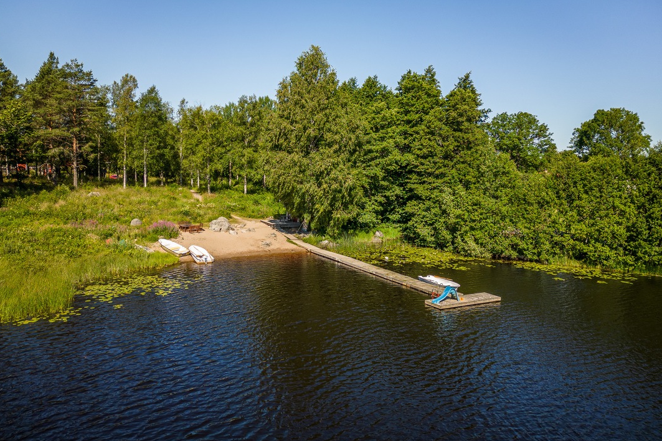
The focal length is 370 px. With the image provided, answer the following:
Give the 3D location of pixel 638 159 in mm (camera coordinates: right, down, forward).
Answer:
(26691, -5330, 31914)

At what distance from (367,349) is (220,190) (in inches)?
2529

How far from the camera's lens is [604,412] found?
12.5 metres

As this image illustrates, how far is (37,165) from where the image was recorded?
65.6 meters

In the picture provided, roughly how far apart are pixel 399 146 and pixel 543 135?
130 ft

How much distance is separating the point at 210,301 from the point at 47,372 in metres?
9.69

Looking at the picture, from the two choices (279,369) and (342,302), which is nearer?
(279,369)

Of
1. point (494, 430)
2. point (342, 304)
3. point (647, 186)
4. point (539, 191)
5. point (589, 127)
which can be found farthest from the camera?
point (589, 127)

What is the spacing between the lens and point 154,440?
11.1m

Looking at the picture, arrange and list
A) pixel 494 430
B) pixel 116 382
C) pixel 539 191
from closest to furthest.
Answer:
pixel 494 430 < pixel 116 382 < pixel 539 191

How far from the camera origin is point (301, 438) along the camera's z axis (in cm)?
1125

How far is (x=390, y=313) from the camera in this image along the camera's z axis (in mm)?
21975

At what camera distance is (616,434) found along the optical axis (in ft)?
37.2

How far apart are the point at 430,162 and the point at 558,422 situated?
35781 mm

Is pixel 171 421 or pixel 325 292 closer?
pixel 171 421

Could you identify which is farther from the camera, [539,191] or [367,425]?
[539,191]

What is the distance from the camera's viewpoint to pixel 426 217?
140 ft

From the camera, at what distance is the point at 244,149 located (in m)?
75.7

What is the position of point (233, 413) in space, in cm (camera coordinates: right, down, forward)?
(-326, 643, 1250)

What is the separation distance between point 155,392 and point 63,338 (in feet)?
25.3

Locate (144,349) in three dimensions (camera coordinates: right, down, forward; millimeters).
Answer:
(-8524, 5884, 17174)

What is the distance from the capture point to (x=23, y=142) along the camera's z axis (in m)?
50.2

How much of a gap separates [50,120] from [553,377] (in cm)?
6898
